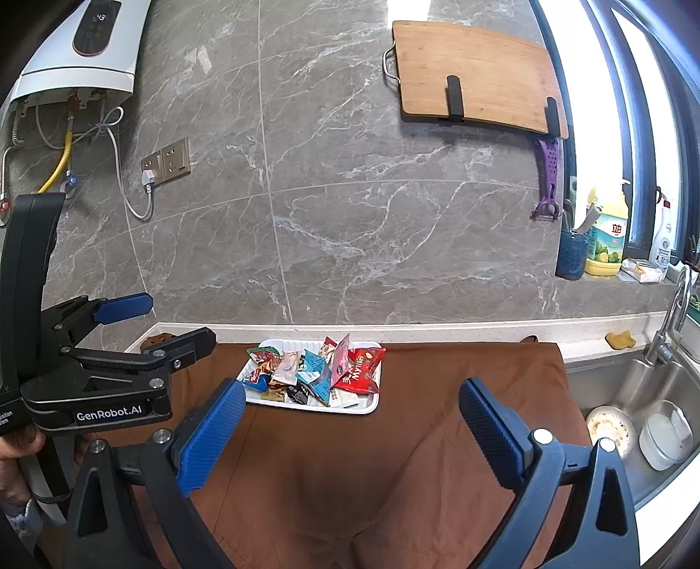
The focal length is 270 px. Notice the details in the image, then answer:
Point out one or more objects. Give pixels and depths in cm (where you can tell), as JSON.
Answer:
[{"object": "steel sink", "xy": [634, 394]}, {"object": "white ridged tray", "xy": [360, 408], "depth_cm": 44.5}, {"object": "cutting board", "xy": [476, 72]}, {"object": "red packet", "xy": [360, 370], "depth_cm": 45.7}]

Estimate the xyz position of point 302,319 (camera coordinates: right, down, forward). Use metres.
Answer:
(-0.115, 0.043, 0.621)

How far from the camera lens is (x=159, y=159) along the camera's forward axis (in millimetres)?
461

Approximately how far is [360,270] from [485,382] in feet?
1.123

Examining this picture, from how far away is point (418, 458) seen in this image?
34.7 cm

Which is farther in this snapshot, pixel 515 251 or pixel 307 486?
pixel 515 251

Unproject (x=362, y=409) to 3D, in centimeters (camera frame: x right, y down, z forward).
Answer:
(1.8, 18.0, 41.8)

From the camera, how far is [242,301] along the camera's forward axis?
2.036 ft

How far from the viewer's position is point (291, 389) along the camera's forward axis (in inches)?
18.45

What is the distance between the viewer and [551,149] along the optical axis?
34.8 centimetres

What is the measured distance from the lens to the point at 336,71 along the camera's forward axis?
1.193 feet

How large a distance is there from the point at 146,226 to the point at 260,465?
655 millimetres

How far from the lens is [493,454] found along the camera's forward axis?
0.076 metres

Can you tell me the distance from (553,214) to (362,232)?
41.7cm

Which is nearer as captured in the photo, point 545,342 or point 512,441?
point 512,441

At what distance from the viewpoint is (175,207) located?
1.719 feet

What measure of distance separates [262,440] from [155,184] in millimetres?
639
